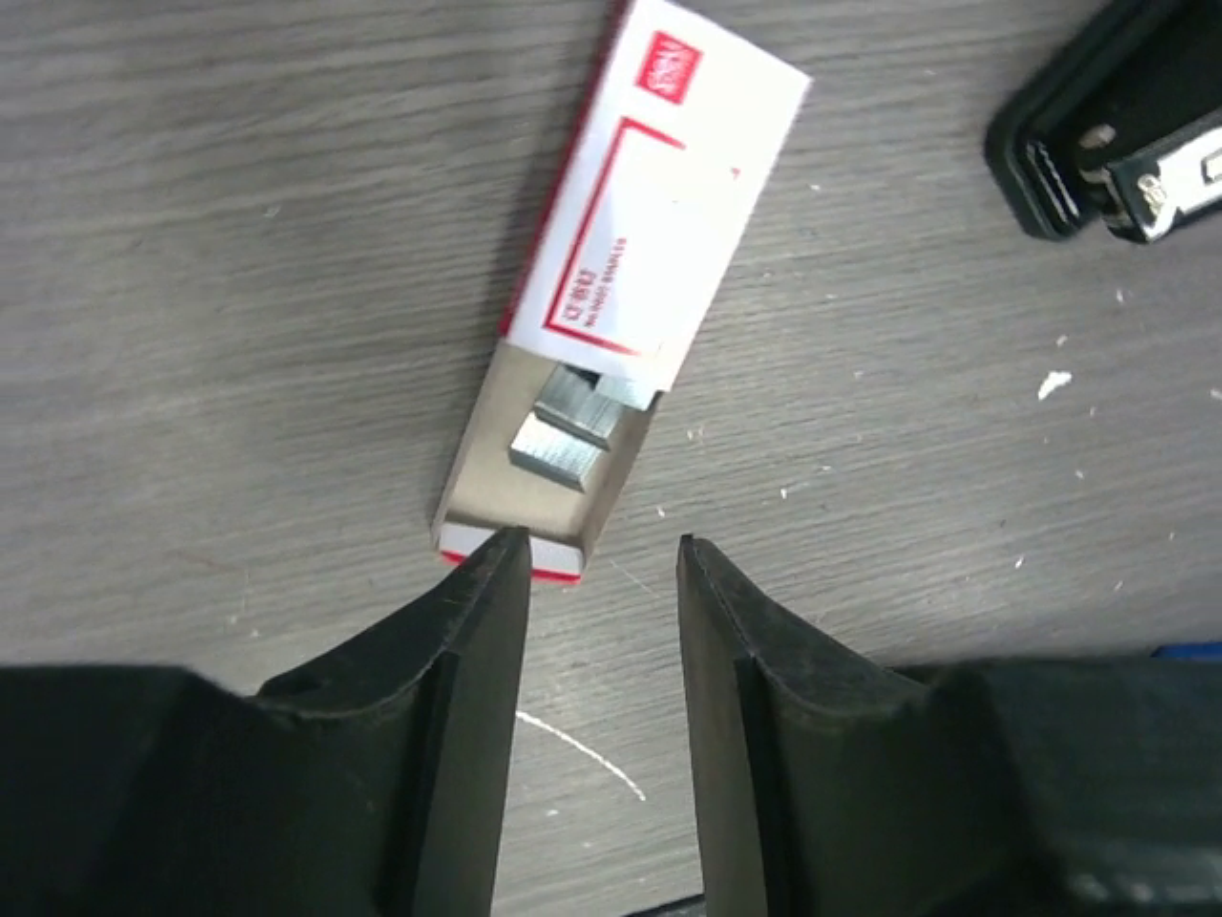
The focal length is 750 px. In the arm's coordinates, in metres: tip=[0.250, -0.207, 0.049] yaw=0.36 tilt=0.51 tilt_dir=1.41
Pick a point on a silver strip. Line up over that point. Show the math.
Silver strip: pixel (545, 449)
Where the gripper would land: (564, 471)
Offset right in the picture ≈ -0.004 m
Offset up in the picture ≈ 0.006 m
Picture right, in the arm's axes = (cos(yaw), sin(yaw)) = (cos(0.36), sin(0.36)) = (0.936, 0.352)
Picture up, in the arm's axes = (-sin(yaw), cos(yaw)) = (-0.352, 0.936)
Move = offset right × picture right + offset up × picture up = -0.004 × (0.936, 0.352) + 0.006 × (-0.352, 0.936) = (-0.006, 0.004) m
New position = tip + move = (0.250, -0.207) + (-0.006, 0.004) = (0.244, -0.203) m
Length of the move = √((-0.006)² + 0.004²) = 0.007 m
Already lined up (within 0.02 m)? 0.007 < 0.02, so yes
